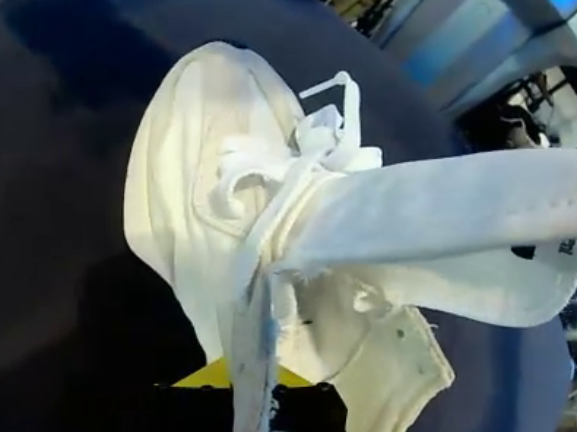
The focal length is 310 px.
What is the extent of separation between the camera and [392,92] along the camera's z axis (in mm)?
373

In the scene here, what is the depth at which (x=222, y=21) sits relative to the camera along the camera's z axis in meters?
0.30

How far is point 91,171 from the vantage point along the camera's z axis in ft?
0.64

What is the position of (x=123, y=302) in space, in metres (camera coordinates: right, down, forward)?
(-0.108, 0.057, 0.177)

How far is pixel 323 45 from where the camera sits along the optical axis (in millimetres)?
353

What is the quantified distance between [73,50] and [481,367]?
572mm

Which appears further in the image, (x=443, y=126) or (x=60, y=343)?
(x=443, y=126)

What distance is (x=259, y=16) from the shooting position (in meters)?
0.33

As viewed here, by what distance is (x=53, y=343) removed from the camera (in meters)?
0.15

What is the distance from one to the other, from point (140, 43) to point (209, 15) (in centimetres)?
9.7

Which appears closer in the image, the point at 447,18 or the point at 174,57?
the point at 174,57

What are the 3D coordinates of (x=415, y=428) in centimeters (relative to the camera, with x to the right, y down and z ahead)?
(13.2, 20.0, 22.9)

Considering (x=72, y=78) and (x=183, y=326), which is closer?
(x=183, y=326)

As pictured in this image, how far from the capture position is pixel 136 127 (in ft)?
0.73

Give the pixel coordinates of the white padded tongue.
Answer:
(250, 318)

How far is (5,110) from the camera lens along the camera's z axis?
177 millimetres

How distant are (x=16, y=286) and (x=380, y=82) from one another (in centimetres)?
44.2

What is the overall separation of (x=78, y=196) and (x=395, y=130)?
13.03 inches
